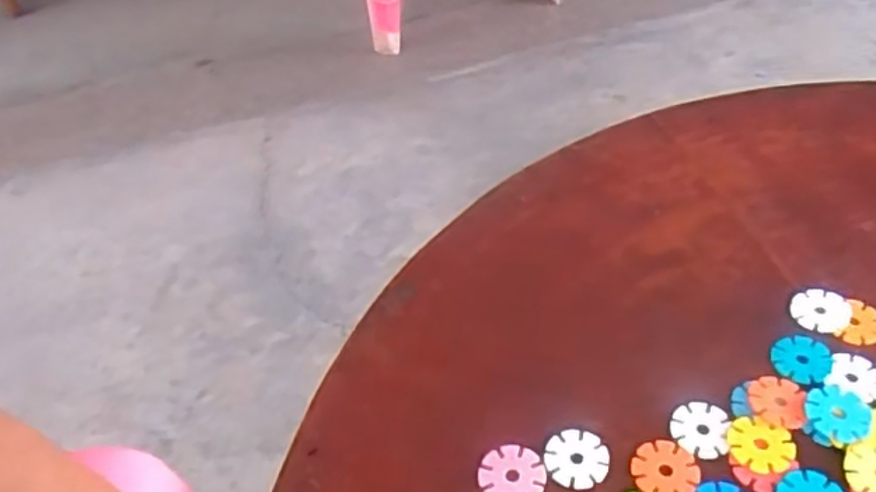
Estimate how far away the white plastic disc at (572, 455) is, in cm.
39.5
